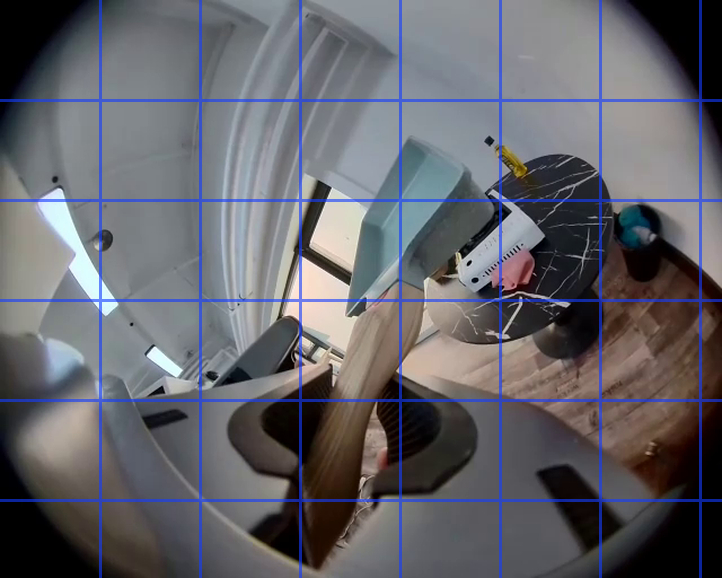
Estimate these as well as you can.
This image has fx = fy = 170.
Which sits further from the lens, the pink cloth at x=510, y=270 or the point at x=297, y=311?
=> The point at x=297, y=311.
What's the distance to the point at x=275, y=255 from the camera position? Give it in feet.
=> 5.8 feet.
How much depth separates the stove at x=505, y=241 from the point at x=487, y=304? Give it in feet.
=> 0.2 feet.
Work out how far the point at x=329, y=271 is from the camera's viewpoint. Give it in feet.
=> 6.6 feet.
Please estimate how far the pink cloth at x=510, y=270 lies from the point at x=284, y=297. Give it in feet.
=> 9.1 feet.
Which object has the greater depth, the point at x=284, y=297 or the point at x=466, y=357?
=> The point at x=284, y=297.
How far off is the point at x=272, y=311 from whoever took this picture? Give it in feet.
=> 8.1 feet.
